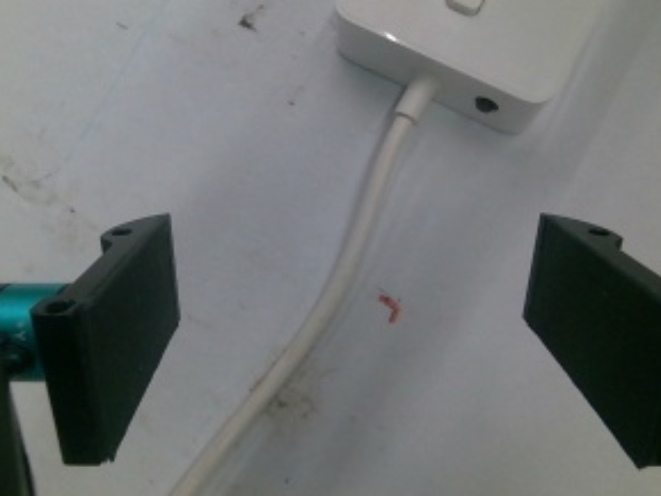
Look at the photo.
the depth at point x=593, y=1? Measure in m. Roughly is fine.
0.17 metres

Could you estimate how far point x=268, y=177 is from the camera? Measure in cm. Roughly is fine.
20 centimetres

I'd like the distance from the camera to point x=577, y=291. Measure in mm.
97 millimetres

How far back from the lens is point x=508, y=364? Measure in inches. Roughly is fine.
7 inches

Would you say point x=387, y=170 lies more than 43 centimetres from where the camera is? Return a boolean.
false

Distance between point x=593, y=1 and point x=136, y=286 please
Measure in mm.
179 millimetres

